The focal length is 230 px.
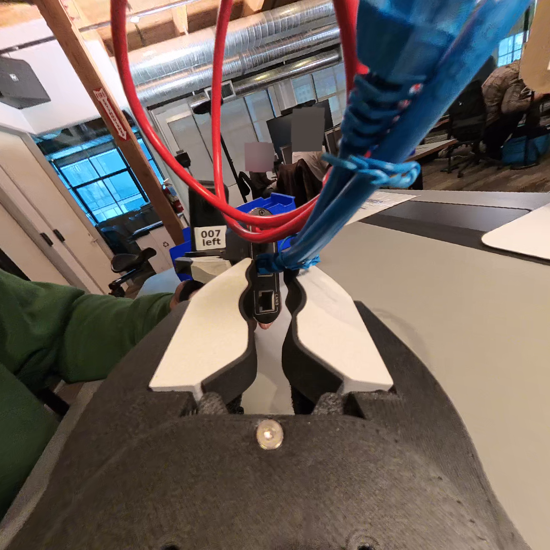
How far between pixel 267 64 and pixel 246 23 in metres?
1.190

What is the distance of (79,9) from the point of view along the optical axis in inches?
110.72

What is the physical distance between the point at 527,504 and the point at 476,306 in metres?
0.155

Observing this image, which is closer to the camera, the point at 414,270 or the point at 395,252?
the point at 414,270

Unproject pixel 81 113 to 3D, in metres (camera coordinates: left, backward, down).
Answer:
(2.750, -3.274, -2.290)

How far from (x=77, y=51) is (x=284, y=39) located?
3.876 meters

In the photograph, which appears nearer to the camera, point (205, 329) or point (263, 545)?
point (263, 545)

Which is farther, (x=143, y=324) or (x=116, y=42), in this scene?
(x=143, y=324)

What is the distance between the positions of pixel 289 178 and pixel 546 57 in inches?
80.50

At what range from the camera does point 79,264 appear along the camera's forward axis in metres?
2.842

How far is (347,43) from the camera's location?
6.8 cm

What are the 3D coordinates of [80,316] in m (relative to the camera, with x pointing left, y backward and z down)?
(0.284, -0.336, 0.060)

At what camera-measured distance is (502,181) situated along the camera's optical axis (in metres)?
2.573

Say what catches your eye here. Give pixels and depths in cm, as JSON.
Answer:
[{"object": "switch", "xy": [265, 297], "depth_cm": 15.4}]

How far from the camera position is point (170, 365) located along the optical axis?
0.069 metres

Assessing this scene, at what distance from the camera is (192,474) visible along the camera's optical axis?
0.044 metres

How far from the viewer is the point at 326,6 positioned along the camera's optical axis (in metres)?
3.850

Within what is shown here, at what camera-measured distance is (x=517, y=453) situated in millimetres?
132
